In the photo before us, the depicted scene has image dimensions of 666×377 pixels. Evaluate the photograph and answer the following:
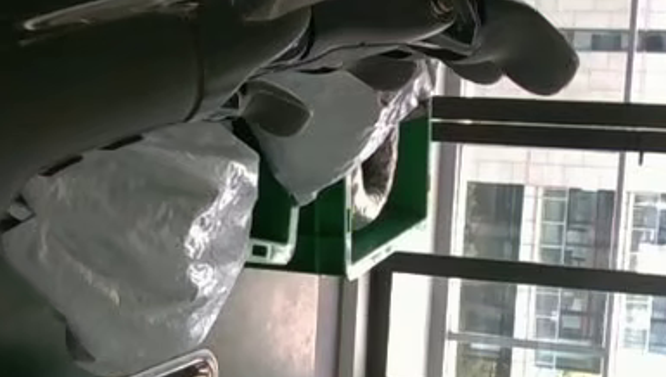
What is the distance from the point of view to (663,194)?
6.919 feet

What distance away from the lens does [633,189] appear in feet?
7.04

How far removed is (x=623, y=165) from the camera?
216.2 cm

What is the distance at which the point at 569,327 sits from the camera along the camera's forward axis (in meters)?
2.20

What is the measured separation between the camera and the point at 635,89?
2153 millimetres

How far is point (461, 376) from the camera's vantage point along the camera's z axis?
2327 millimetres

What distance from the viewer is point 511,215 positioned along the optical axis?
2.29 meters

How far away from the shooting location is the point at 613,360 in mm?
2143

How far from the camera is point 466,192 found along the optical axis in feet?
7.74
